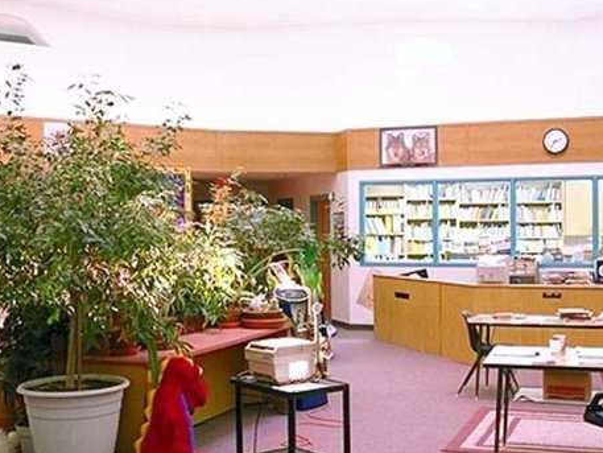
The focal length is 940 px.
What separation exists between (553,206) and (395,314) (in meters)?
3.03

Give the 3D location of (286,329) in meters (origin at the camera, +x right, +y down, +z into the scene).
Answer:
(-0.12, 0.87, 7.92)

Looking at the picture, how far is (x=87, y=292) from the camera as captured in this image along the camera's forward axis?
5585 mm

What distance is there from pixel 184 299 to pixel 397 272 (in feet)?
26.2

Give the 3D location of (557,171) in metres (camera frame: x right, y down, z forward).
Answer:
(3.64, -0.78, 13.42)

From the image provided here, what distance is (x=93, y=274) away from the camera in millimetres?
5563

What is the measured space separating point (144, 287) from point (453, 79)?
9.66m

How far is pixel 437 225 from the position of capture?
14127mm

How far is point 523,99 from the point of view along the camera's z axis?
14.1 meters

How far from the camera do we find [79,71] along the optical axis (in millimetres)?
13855

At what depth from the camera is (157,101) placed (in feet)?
47.0

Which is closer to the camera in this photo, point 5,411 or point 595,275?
point 5,411

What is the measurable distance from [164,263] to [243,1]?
848 cm

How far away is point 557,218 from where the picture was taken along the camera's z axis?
13632 mm

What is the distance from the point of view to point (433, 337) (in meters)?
11.5

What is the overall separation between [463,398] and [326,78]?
290 inches

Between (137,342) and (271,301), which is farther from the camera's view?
(271,301)

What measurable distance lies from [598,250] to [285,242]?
6465 mm

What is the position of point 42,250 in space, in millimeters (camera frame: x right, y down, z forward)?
(-1435, 135, 5236)

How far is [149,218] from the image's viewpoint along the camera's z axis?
18.3 feet

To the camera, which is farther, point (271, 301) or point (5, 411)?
point (271, 301)

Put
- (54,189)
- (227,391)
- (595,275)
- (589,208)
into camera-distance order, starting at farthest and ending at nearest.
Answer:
(589,208) > (595,275) > (227,391) > (54,189)

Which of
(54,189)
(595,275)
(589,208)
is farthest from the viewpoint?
(589,208)
